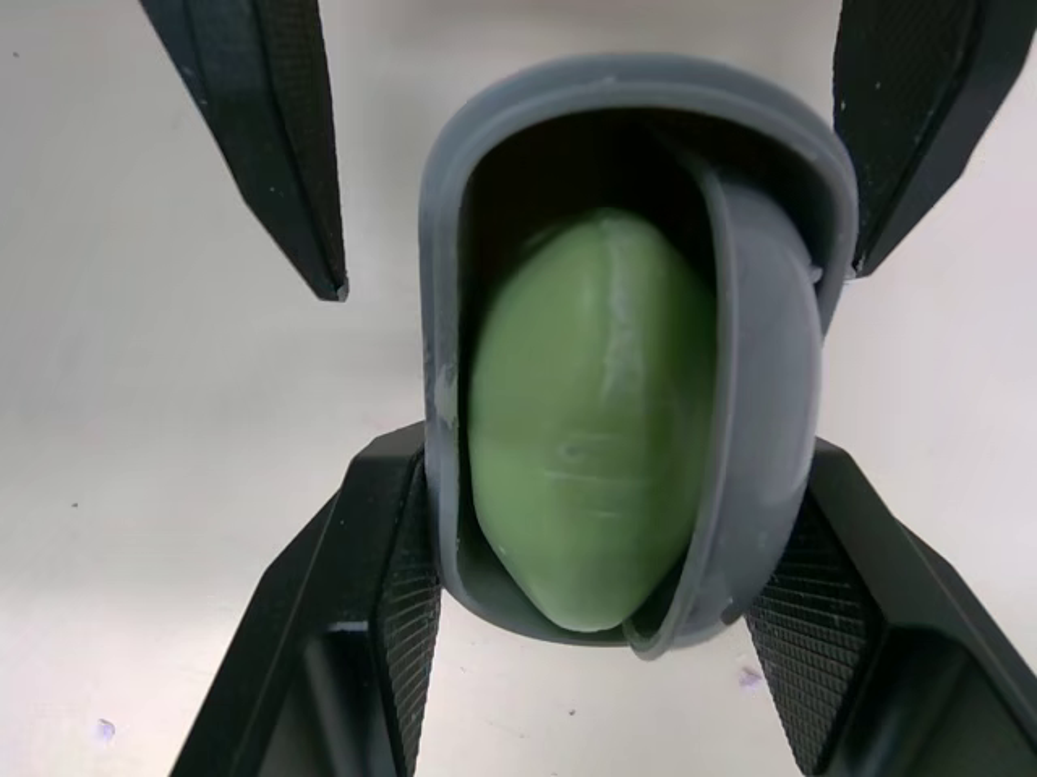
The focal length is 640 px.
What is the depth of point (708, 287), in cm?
5.9
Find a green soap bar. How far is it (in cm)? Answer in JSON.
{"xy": [595, 355], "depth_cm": 5.5}
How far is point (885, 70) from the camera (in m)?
0.081
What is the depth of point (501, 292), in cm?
6.4
